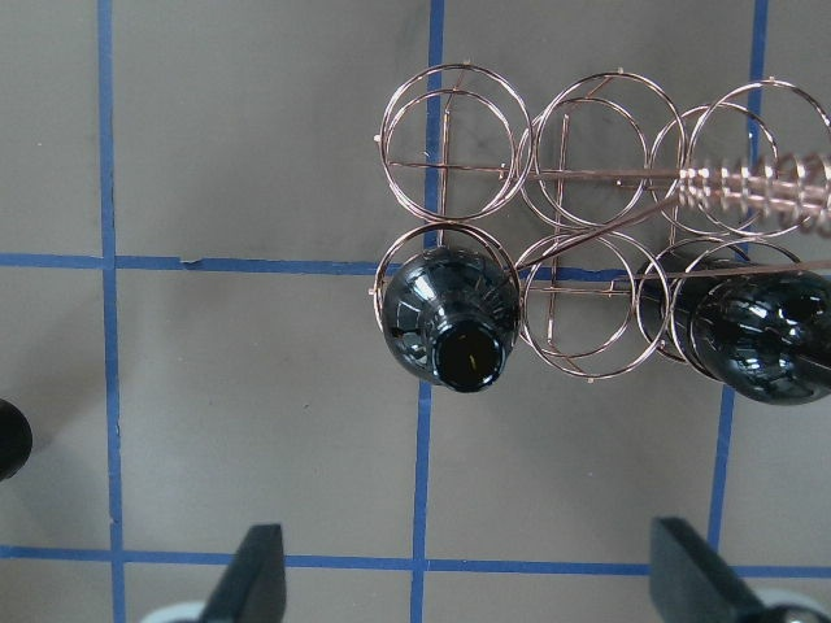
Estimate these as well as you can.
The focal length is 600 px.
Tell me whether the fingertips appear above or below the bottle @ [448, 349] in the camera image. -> below
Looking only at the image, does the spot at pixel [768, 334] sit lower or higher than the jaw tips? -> higher
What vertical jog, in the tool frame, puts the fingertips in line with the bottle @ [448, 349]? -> 4.1 cm up
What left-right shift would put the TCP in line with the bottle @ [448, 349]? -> 0.2 cm to the left
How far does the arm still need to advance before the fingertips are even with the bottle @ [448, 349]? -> 5.0 cm
